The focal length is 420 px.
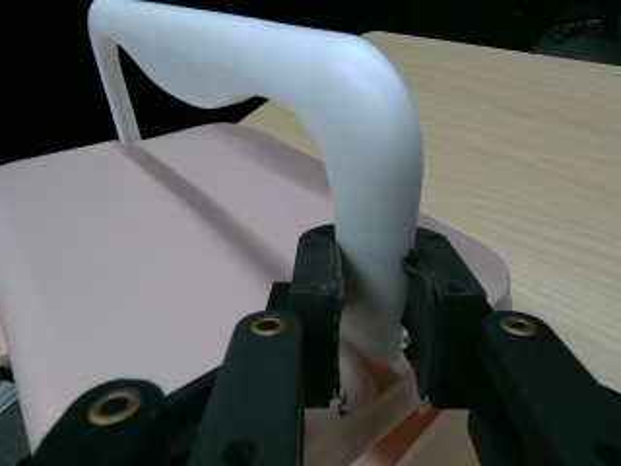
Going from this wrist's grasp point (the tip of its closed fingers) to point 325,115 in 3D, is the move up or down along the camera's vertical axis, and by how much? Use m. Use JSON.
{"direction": "up", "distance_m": 0.031}

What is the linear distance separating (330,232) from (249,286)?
0.136ft

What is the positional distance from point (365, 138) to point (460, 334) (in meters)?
0.040

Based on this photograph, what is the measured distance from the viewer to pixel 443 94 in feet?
1.625

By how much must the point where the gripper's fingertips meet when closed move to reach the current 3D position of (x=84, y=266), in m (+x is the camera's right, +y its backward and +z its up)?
(-0.092, -0.037, -0.003)

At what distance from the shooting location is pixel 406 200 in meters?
0.084

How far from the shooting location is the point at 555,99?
1.404 feet

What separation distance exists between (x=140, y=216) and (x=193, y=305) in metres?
0.077

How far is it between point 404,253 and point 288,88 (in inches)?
1.67

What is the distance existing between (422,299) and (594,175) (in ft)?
1.157

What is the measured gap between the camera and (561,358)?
6.1 cm

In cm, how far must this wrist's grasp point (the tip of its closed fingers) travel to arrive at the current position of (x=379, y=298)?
1.8

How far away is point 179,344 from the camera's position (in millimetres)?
103

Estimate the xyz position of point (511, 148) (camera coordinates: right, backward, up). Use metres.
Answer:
(0.196, -0.400, 0.082)

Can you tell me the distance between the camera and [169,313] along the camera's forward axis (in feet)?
0.385

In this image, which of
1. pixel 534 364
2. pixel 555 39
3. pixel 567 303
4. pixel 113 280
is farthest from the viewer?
pixel 555 39

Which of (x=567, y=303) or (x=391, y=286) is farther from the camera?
(x=567, y=303)

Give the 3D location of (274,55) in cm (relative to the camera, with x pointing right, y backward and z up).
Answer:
(-0.7, -8.6, 3.6)

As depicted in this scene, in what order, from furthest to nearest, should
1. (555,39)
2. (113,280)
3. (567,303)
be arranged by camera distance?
(555,39), (567,303), (113,280)

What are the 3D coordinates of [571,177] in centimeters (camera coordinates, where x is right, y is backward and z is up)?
(22.9, -35.5, 4.8)

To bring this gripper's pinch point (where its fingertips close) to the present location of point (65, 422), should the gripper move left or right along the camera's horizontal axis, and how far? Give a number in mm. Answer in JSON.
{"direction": "left", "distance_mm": 47}

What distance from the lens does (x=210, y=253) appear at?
0.495ft

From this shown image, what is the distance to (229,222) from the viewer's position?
0.171 metres

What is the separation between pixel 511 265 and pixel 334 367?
0.284 meters

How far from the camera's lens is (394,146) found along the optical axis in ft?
0.257

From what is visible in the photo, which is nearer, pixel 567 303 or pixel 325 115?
pixel 325 115

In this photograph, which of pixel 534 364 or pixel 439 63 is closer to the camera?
pixel 534 364
